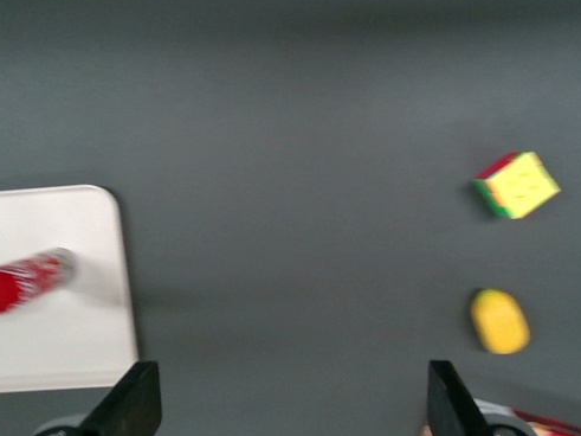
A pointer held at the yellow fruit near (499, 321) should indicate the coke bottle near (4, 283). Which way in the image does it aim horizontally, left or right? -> left
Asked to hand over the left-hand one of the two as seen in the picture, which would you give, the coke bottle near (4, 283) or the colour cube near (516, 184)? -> the coke bottle
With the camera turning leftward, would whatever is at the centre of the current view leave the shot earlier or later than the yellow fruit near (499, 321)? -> later
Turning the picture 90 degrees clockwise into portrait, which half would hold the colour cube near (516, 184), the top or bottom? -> bottom
